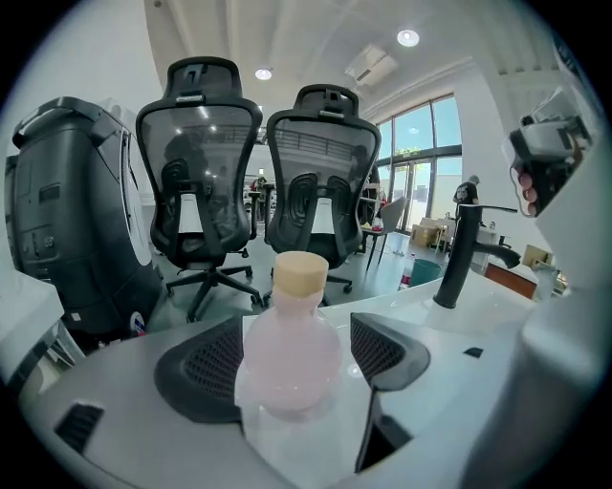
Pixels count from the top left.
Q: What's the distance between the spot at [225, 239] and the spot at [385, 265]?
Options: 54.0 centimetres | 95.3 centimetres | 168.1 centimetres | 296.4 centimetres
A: 168.1 centimetres
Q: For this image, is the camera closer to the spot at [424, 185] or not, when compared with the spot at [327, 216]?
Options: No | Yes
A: No
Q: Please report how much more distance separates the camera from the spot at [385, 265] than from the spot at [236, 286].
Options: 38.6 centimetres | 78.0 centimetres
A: 78.0 centimetres
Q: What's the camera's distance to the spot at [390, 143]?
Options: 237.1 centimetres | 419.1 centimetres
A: 419.1 centimetres
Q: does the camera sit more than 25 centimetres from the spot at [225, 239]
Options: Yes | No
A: Yes
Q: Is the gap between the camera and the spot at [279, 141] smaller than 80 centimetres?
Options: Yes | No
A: Yes
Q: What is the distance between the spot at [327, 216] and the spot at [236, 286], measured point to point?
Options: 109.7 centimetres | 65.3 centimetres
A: 65.3 centimetres
